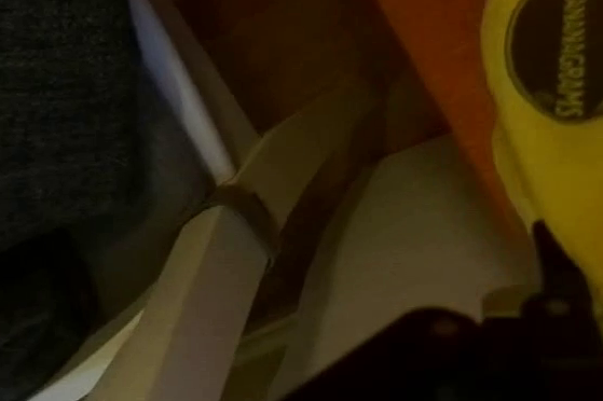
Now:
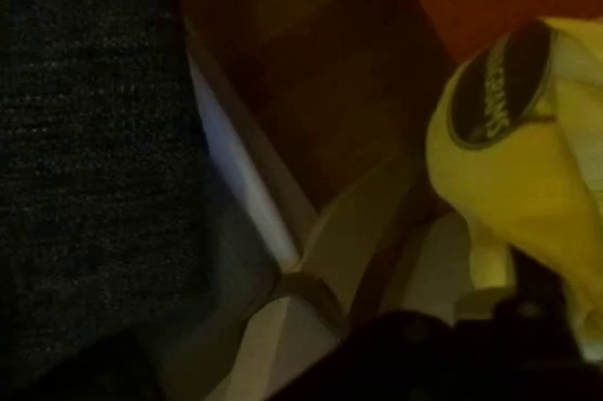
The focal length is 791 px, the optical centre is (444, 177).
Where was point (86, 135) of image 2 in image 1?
[18, 33]
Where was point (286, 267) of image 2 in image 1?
[221, 179]
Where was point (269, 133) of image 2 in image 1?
[222, 62]
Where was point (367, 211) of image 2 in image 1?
[309, 136]
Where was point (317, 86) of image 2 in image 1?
[271, 18]
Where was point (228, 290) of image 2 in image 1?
[160, 196]
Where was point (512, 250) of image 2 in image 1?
on the gripper
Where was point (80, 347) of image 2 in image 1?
[12, 241]
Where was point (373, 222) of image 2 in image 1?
[315, 147]
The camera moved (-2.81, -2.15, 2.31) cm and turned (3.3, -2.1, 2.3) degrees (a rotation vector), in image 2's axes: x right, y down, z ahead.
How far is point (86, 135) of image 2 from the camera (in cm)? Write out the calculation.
Match in image 1: (18, 33)
Lens distortion: small
Corrected for the turn = (18, 33) rotated by (-3.3, 2.1, -2.3) degrees = (54, 98)
Parallax in y = 98 - 135 = -37 px
Pixels from centre = 98 - 177 = -79 px
Depth = (focal length × move down - pixels from centre × move ahead) / parallax = (791 × (-2.15) - (-79) × 2.31) / (-37) = (-1700.65 - (-182.49)) / (-37) = -1518.16 / (-37) = 41.0 cm
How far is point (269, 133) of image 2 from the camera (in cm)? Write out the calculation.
Match in image 1: (222, 62)
Lens distortion: small
Corrected for the turn = (222, 62) rotated by (-3.3, 2.1, -2.3) degrees = (251, 117)
Parallax in x = 251 - 269 = -18 px
Pixels from centre = 251 - 444 = -193 px
Depth = (focal length × move right - pixels from centre × move ahead) / parallax = (791 × (-2.81) - (-193) × 2.31) / (-18) = (-2222.71 - (-445.83)) / (-18) = -1776.88 / (-18) = 98.7 cm
